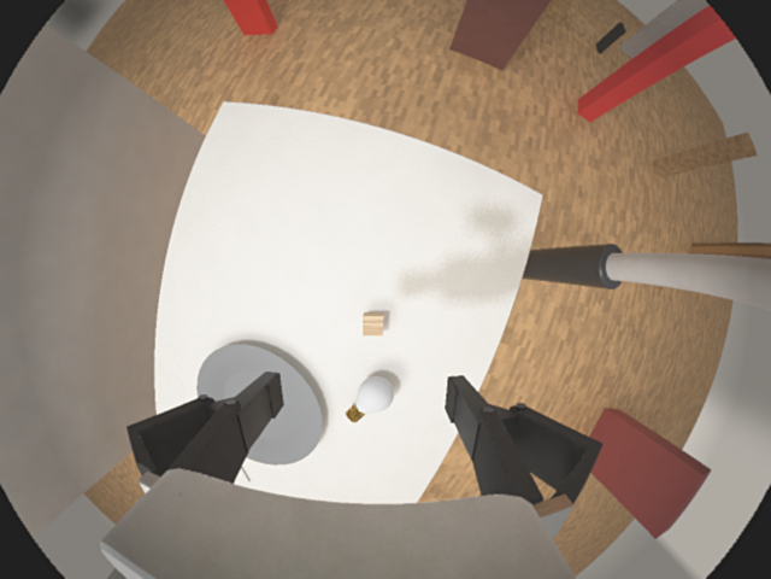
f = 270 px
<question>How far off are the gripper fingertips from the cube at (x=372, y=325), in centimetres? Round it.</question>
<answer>Approx. 24 centimetres</answer>
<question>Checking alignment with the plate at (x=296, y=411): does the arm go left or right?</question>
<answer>Left</answer>
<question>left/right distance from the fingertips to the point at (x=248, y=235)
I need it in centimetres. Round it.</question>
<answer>Left: 20 centimetres</answer>
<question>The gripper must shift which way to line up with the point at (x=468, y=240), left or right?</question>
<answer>Right</answer>
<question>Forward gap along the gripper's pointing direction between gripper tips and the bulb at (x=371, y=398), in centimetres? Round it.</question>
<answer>Approx. 21 centimetres</answer>
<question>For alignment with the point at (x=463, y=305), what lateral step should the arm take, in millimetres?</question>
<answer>Right: 137 millimetres</answer>
